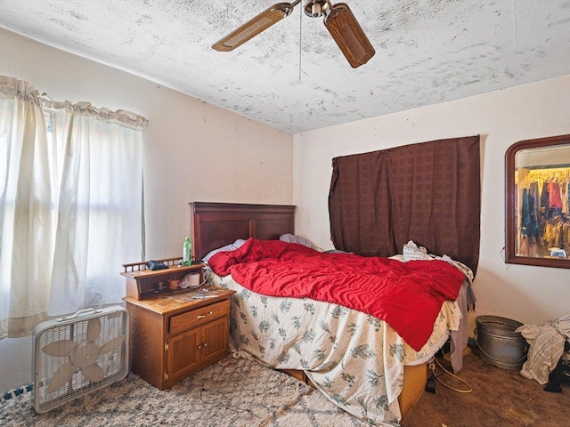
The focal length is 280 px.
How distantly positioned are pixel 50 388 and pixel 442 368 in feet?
8.91

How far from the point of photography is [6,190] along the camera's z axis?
1743 mm

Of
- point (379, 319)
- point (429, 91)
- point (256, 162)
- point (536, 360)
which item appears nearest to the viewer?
point (379, 319)

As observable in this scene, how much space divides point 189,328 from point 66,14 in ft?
7.05

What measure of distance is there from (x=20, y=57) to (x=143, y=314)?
6.29ft

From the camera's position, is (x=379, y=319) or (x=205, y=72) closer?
(x=379, y=319)

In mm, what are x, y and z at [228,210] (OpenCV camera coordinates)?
(-644, -35, 3180)

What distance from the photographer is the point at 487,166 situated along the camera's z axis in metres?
2.73

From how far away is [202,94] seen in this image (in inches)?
111

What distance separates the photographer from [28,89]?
179cm

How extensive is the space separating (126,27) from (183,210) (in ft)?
5.01

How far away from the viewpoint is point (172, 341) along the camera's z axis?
6.25 ft

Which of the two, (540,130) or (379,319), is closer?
(379,319)

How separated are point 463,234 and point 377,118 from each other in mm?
1642

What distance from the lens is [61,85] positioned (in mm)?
2027

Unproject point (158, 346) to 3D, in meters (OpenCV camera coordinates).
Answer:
(-0.86, 0.90, 1.90)

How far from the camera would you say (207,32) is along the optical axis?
72.2 inches

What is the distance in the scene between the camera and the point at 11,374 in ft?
6.05

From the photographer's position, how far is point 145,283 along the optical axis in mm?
2232

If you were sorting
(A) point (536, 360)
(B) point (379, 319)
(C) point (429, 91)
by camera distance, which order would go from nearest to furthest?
1. (B) point (379, 319)
2. (A) point (536, 360)
3. (C) point (429, 91)

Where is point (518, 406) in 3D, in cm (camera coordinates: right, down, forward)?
(150, 125, 180)

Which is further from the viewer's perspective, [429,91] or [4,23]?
[429,91]

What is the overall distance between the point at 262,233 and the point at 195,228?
996 mm
